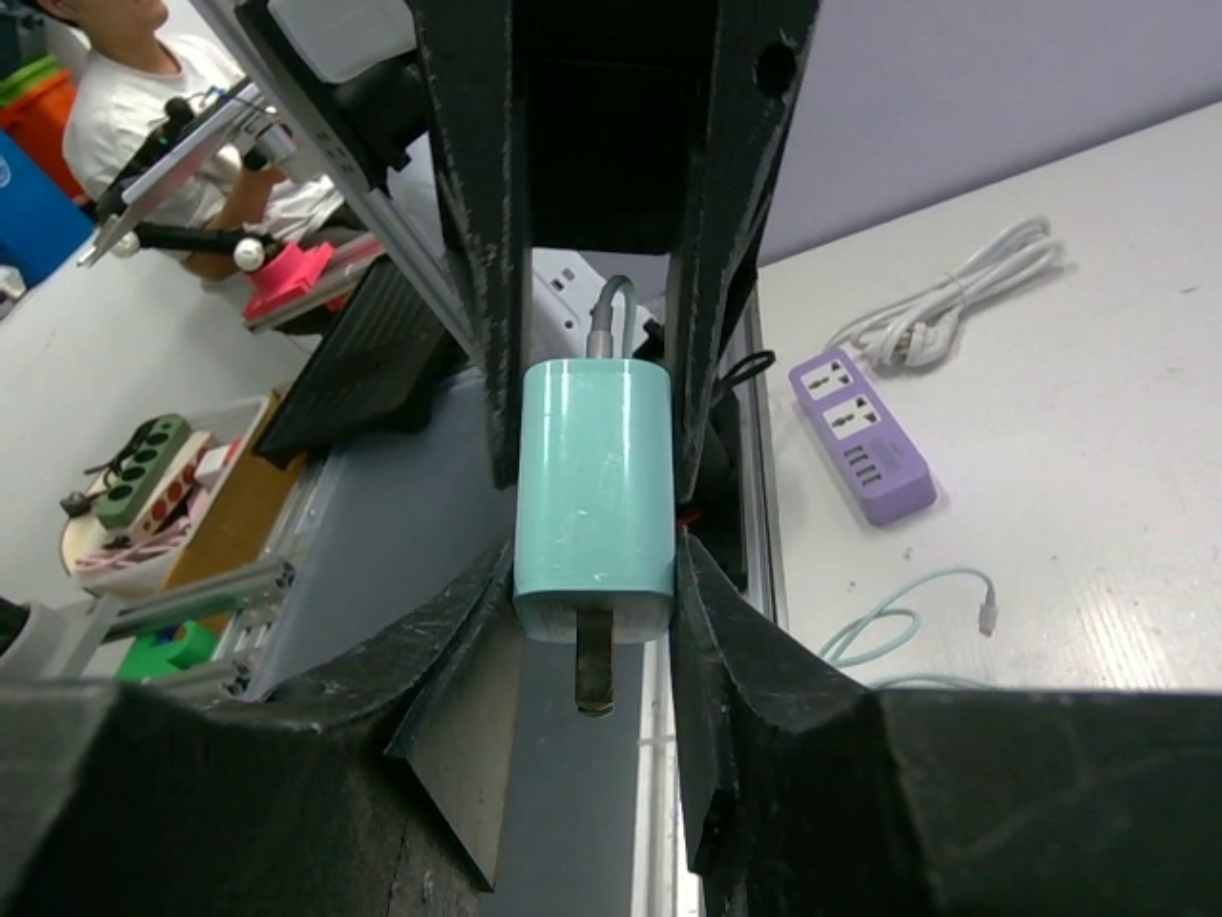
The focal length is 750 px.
left or right: which way does the teal plug at (x=596, y=478) go to reach the power strip at (x=884, y=472)?
Answer: right
Does moving the power strip at (x=884, y=472) to where the teal plug at (x=596, y=478) is mean moving it farther from the camera or closer to the camera?
Answer: closer
Considering the gripper fingers open to 0.81 inches, is the power strip at (x=884, y=472) too wide to fit between them? Answer yes or no.
Answer: yes
